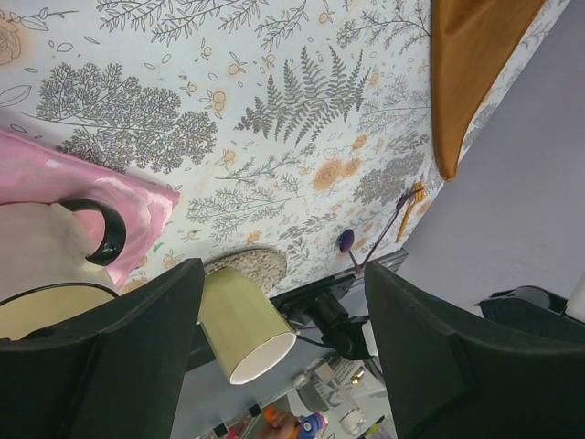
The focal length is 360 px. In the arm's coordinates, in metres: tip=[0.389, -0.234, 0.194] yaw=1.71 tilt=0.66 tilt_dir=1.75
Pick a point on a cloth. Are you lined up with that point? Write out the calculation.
Cloth: pixel (37, 174)
Where the gripper would land if it went straight down: (128, 96)
Error right in the image ≈ -0.070 m
Error up in the image ≈ -0.017 m
Image right, in the arm's axes = (cos(yaw), sin(yaw)) = (cos(1.71), sin(1.71)) = (-0.139, 0.990)
Image up, in the arm's axes = (-sin(yaw), cos(yaw)) = (-0.990, -0.139)
Move = error right × image right + error up × image up = -0.070 × (-0.139, 0.990) + (-0.017) × (-0.990, -0.139) = (0.027, -0.067) m
New position = tip + move = (0.389, -0.234) + (0.027, -0.067) = (0.416, -0.301) m
Length of the move = √(0.027² + (-0.067)²) = 0.072 m
Lined up (within 0.02 m)? 0.072 ≥ 0.02, so no
